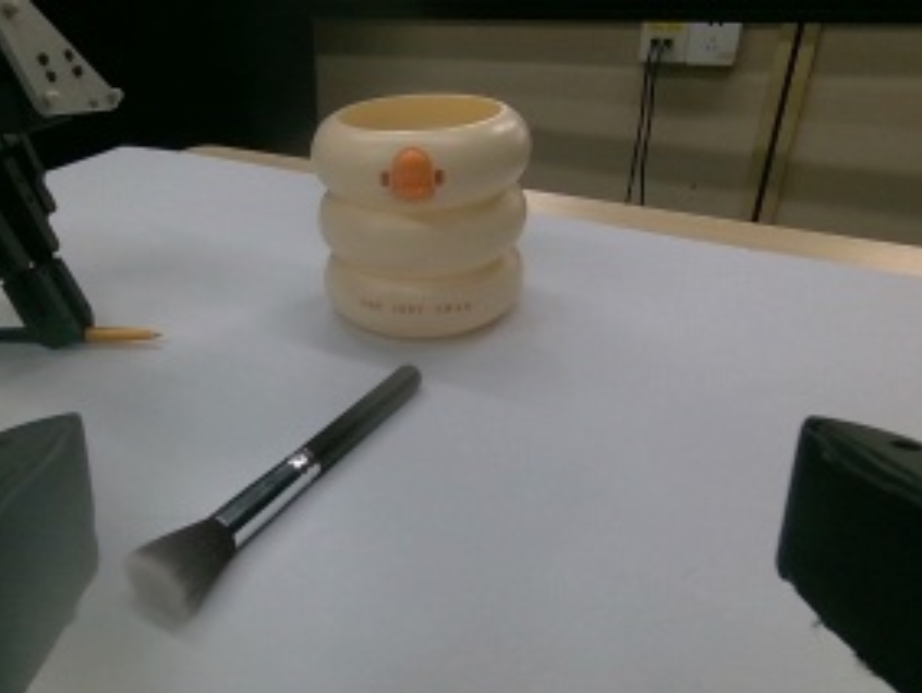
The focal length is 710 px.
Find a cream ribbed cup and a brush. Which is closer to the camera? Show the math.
Cream ribbed cup: at (416, 155), depth ≈ 29.5 cm
Brush: at (178, 563), depth ≈ 21.7 cm
Compare the depths: 21.7 < 29.5
Answer: brush
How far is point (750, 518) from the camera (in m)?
0.237
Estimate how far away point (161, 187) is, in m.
0.593
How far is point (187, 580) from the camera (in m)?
0.216
